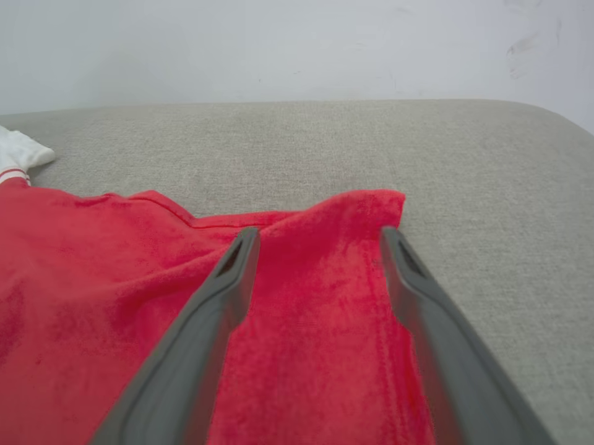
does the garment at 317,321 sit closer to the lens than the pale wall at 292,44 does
Yes

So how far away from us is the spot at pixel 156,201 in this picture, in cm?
20.1 cm

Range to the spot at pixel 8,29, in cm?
48.6 cm

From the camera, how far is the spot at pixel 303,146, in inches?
10.7 in

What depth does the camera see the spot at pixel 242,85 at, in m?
0.525 m

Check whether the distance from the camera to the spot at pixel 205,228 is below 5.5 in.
No

